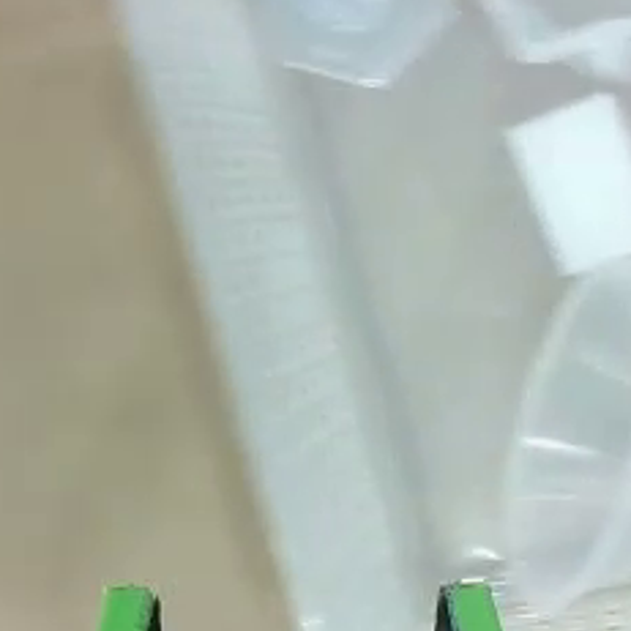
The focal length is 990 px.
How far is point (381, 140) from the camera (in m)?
0.322
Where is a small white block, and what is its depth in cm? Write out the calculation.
Location: (577, 157)
Endpoints: (560, 111), (616, 259)
Size in the image = sqrt((616 - 560)^2 + (259 - 111)^2) = 158 px
Physical size ≈ 5.1 cm
Depth = focal length * physical size / size in the image = 990 * 5.1 / 158 = 32.0 cm
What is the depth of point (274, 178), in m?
0.314
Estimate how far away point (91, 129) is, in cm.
36.1
